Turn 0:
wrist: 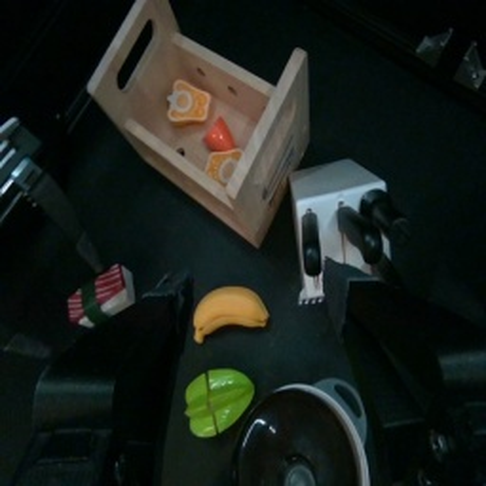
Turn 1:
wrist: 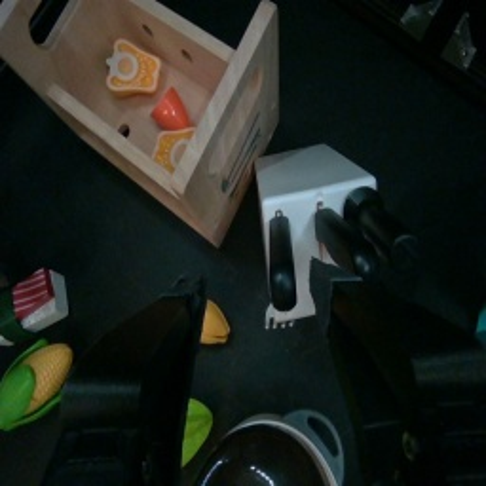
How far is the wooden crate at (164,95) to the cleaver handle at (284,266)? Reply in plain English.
Looks like 232 mm.
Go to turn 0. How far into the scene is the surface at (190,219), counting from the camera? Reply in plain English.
403 mm or so.
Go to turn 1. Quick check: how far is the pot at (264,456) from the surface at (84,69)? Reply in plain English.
My estimate is 330 mm.
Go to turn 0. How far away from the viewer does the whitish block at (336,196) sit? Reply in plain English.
Somewhere near 243 mm.
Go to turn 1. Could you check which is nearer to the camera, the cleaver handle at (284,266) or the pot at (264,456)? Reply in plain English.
Closer: the cleaver handle
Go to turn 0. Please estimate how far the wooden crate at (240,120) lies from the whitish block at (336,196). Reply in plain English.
~202 mm
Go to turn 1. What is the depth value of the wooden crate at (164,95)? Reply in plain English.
Looks like 313 mm.
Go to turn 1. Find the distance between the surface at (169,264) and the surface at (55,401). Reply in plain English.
Estimated: 150 mm.
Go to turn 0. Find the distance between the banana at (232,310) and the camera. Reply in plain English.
It's about 335 mm away.
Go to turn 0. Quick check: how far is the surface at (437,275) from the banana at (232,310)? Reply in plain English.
Just about 224 mm.
